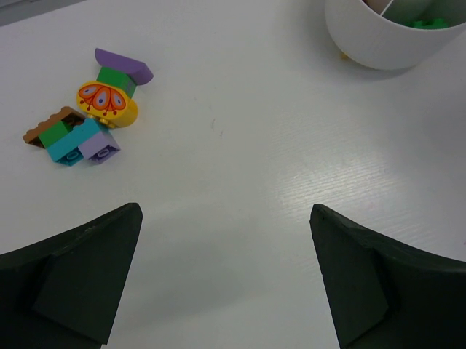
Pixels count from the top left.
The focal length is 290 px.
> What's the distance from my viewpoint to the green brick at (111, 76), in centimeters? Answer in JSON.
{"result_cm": 32.7}
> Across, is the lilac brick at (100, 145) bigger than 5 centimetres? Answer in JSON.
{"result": false}
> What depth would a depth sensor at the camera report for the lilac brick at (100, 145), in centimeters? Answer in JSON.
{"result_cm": 31.7}
